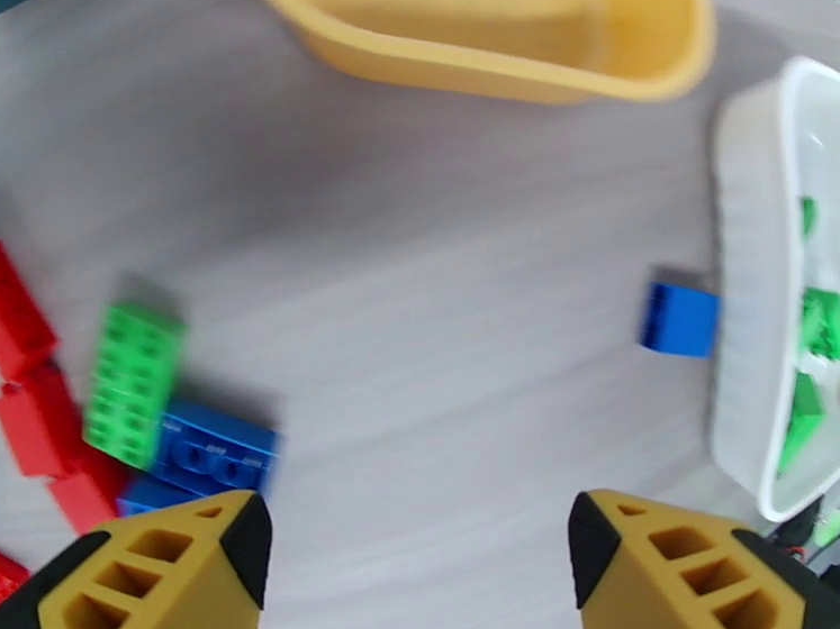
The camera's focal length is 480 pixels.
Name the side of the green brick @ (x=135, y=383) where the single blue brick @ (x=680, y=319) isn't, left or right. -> left
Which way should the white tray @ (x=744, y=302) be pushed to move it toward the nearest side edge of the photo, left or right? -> right
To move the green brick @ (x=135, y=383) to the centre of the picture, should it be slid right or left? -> right
